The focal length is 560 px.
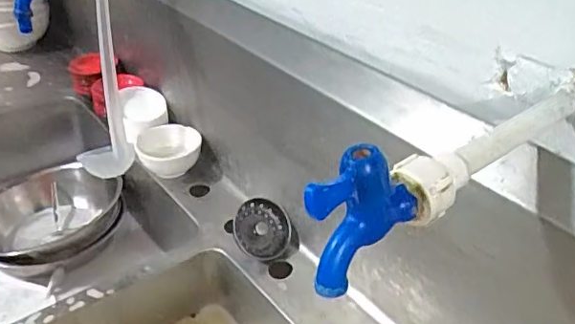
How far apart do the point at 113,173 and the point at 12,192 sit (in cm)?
24.0

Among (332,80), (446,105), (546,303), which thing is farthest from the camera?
(332,80)

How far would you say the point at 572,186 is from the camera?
0.410 metres

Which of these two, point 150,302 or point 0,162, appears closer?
point 150,302

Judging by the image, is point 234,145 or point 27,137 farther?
point 27,137

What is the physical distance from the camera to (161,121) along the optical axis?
0.875 metres

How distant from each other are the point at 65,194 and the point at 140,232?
6.50 inches

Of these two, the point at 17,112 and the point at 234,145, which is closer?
the point at 234,145

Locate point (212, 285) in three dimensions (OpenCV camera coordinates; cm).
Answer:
(-10.2, 16.9, 77.0)

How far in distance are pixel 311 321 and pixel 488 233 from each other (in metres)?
0.264

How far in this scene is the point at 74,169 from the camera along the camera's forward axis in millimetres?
1010

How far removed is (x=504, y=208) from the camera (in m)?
0.453

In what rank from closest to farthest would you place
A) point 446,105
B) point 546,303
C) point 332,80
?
1. point 546,303
2. point 446,105
3. point 332,80

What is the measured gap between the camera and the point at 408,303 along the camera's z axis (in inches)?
22.98

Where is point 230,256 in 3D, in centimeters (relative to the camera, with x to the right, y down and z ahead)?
(-7.4, 12.2, 72.3)

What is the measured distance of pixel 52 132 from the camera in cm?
105.8

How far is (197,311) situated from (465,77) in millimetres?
474

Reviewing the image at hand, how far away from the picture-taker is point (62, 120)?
1.050 m

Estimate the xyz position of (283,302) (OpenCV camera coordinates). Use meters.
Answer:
(-0.005, 0.167, 0.667)

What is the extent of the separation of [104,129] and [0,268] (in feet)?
0.980

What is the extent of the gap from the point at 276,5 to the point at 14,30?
1.812 feet

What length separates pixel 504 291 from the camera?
1.601 feet

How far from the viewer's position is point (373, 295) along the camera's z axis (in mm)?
639
